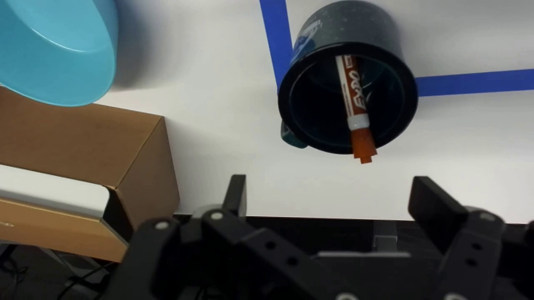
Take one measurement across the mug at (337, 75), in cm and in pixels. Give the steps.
Real span ≈ 9.4 cm
Edges: (290, 64), (418, 96)
Span in the image = √((418 − 290)² + (96 − 64)²) = 132 px
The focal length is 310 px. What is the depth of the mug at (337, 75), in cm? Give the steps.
Depth = focal length × real span ÷ span in the image = 310 × 9.4 ÷ 132 = 22.1 cm
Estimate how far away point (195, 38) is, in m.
0.317
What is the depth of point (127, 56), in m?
0.345
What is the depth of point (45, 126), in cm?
36.8
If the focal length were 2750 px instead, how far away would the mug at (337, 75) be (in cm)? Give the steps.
Depth = focal length × real span ÷ span in the image = 2750 × 9.4 ÷ 132 = 195.8 cm
